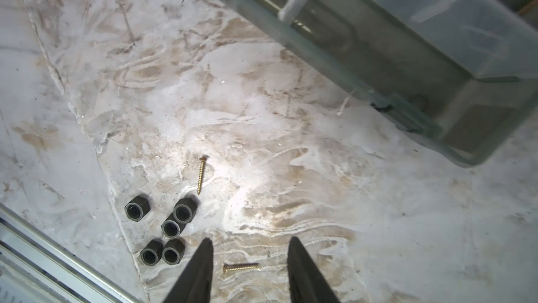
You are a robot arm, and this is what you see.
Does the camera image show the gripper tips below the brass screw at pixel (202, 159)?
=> Yes.
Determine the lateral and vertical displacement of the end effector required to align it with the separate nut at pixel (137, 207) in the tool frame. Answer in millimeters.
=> You'd move 117 mm to the left and 71 mm down.
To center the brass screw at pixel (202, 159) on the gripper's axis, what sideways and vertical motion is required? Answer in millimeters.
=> The alignment correction needed for the brass screw at pixel (202, 159) in the gripper's frame is 45 mm to the left and 20 mm down.
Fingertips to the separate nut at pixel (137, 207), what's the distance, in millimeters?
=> The gap is 167 mm.
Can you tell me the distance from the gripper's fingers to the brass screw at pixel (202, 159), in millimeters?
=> Looks like 115 mm.
